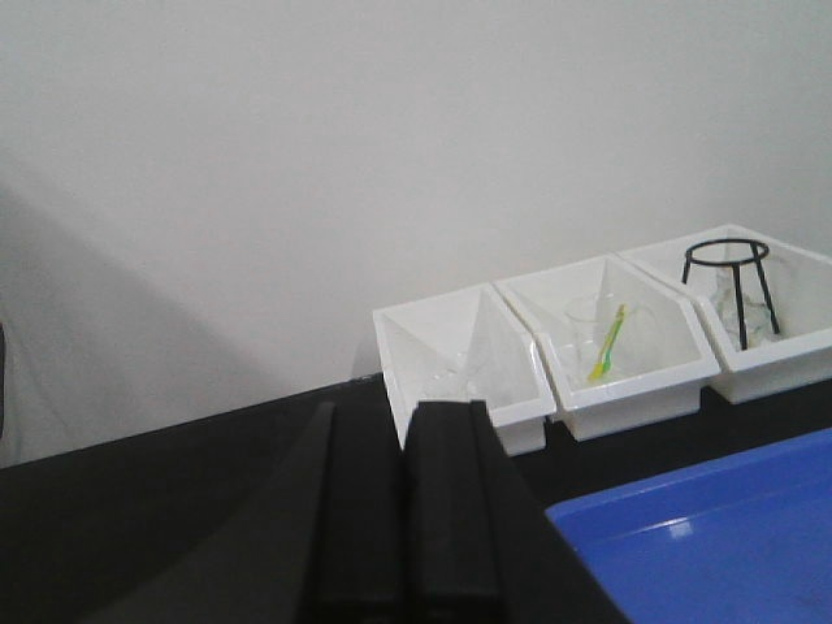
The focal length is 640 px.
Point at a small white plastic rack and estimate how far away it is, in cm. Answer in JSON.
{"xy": [458, 345], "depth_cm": 81.7}
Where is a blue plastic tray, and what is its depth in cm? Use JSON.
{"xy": [720, 540], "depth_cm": 49.4}
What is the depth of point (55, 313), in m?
0.82
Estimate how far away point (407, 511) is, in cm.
8.7
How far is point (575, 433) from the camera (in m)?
0.64
